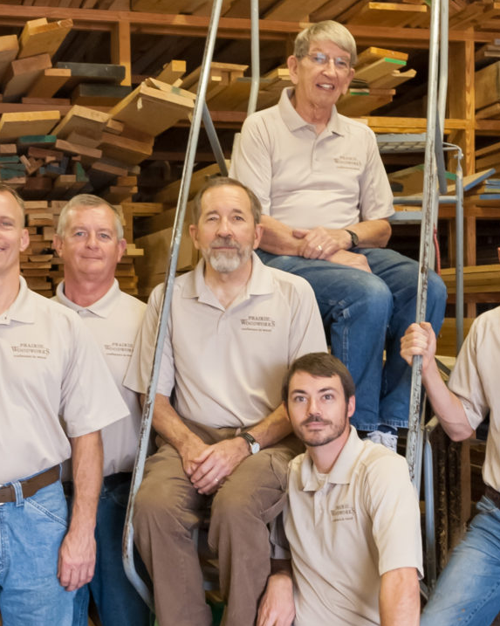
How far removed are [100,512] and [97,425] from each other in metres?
0.42

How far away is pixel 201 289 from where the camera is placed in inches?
138

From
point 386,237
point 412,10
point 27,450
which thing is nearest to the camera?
point 27,450

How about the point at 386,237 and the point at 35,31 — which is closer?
the point at 386,237

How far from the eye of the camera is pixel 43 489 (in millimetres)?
3339

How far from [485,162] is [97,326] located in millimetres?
3519

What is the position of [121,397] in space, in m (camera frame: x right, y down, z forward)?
(-0.40, 0.27, 3.54)

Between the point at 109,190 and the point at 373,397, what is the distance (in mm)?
2202

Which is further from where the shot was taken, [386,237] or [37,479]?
[386,237]

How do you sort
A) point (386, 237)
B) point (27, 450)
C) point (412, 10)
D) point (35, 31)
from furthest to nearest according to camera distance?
point (412, 10) > point (35, 31) > point (386, 237) > point (27, 450)

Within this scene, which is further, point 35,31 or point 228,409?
point 35,31

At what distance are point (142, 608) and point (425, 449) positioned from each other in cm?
112

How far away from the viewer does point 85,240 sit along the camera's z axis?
146 inches

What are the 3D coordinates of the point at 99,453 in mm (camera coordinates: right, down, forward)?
(-453, 426, 3430)

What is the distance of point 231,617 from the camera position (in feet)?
10.4

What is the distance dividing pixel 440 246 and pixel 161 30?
6.69 ft

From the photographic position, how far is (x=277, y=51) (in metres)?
6.48

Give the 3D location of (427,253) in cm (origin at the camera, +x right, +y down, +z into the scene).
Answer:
(54, -18, 345)

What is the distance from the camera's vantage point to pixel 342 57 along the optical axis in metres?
3.96

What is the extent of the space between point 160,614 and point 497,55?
14.3 feet

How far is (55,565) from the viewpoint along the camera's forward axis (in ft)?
11.0

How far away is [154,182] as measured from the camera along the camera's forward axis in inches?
267

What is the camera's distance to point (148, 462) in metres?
3.44
